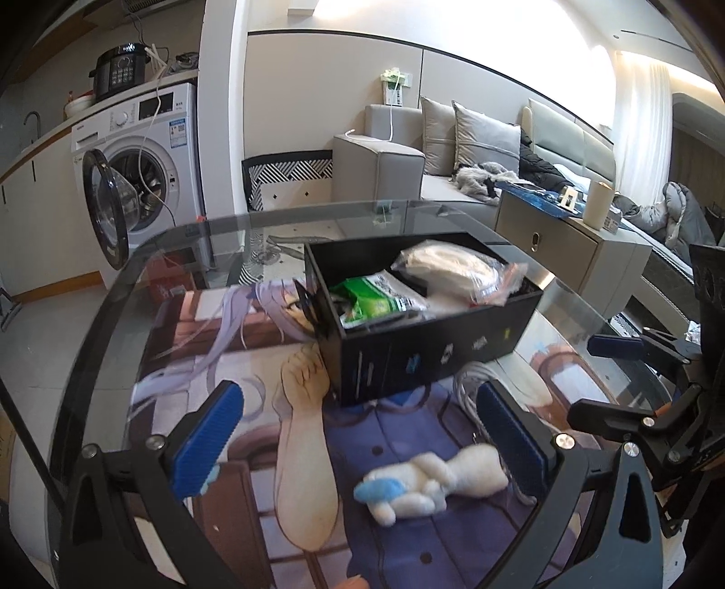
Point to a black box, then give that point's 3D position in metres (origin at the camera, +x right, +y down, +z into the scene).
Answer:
(430, 358), at (0.049, 0.040, 0.189)

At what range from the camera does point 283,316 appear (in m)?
0.269

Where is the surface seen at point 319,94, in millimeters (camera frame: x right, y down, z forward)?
(-234, -1161, 1235)

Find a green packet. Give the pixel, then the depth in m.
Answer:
[375, 299], 0.195 m

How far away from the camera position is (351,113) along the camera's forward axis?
1353 millimetres

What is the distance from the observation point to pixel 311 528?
0.395 ft

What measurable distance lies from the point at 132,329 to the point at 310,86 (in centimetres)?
155.9

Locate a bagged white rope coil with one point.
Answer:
(453, 267)

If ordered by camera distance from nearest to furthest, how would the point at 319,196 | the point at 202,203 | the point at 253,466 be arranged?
the point at 253,466 < the point at 202,203 < the point at 319,196

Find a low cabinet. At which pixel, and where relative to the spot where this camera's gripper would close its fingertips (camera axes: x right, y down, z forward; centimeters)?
(567, 245), offset (58.6, -19.4, 49.0)

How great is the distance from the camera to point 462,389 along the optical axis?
20.9 centimetres

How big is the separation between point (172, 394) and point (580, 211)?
103.0 cm

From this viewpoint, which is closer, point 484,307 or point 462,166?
point 484,307

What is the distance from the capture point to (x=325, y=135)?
4.597 ft

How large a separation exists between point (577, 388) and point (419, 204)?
523 mm

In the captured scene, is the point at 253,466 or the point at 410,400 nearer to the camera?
the point at 253,466

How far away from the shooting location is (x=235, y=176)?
105.0 cm

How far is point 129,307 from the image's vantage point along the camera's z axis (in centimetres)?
25.9

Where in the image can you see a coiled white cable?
(470, 385)

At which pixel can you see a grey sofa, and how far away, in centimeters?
(408, 162), 86.9 centimeters

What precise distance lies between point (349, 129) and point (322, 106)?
0.710 feet

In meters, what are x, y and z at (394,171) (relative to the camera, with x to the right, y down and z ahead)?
(0.117, -0.447, 0.881)

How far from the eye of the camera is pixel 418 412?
0.192 metres
